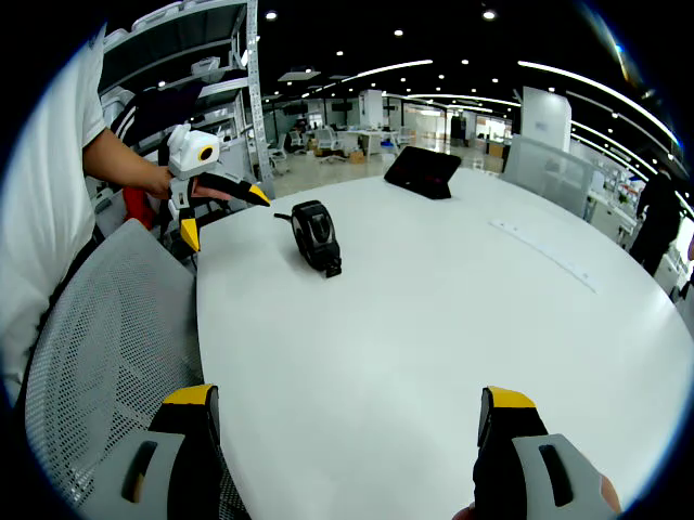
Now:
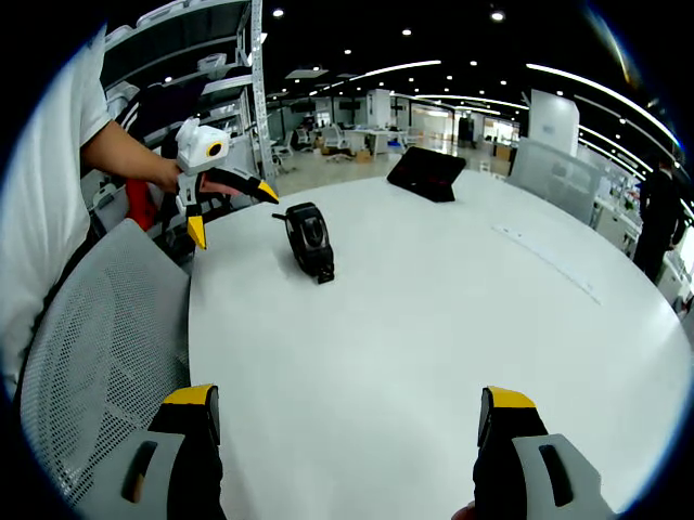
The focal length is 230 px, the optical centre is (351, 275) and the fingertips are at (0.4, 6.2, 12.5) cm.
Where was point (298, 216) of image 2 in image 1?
[306, 213]
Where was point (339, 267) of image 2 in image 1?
[345, 262]
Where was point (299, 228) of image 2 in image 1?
[307, 224]
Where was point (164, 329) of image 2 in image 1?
[172, 328]
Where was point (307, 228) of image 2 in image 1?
[315, 224]
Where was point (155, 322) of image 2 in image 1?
[163, 320]
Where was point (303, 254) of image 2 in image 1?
[310, 249]
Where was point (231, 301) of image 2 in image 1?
[237, 298]
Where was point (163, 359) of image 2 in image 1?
[172, 357]
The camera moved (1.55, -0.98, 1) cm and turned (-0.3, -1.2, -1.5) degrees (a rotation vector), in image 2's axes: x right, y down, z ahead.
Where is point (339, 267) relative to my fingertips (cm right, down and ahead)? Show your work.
Match in image 1: (345, 262)
Lens distortion: small
Corrected for the turn = (345, 262) rotated by (0.3, 1.2, 1.5) degrees = (350, 261)
Disparity in x = 350 - 339 = 11 px
Pixels from centre = 350 - 351 = -1 px
Depth = (focal length · move right - pixels from centre · move ahead) / disparity = (230 · 1.55 - (-1) · 1) / 11 = (356.5 - (-1)) / 11 = 357.5 / 11 = 32.5 cm
Right of the camera = (x - centre x) · depth / focal length = (339 - 351) · 32.5 / 230 = -1.7 cm
Down from the camera = (y - centre y) · depth / focal length = (267 - 275) · 32.5 / 230 = -1.1 cm
From the fingertips = (right, down, depth) - fingertips = (-1.7, -1.1, 32.5) - (0.4, 6.2, 12.5) = (-2.1, -7.3, 20.0) cm
Is that point where the fingertips would close? no
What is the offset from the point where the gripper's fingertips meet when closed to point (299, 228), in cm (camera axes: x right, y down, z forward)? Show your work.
Match in image 1: (307, 224)
Lens distortion: small
Corrected for the turn = (307, 224) rotated by (0.3, 1.2, 1.5) degrees = (313, 222)
Disparity in x = 313 - 299 = 14 px
Pixels from centre = 313 - 351 = -38 px
Depth = (focal length · move right - pixels from centre · move ahead) / disparity = (230 · 1.55 - (-38) · 1) / 14 = (356.5 - (-38)) / 14 = 394.5 / 14 = 28.2 cm
Right of the camera ≈ -6.5 cm
Down from the camera ≈ -6.0 cm
From the fingertips = (right, down, depth) - fingertips = (-6.5, -6.0, 28.2) - (0.4, 6.2, 12.5) = (-6.9, -12.2, 15.7) cm
Is that point where the fingertips would close? no
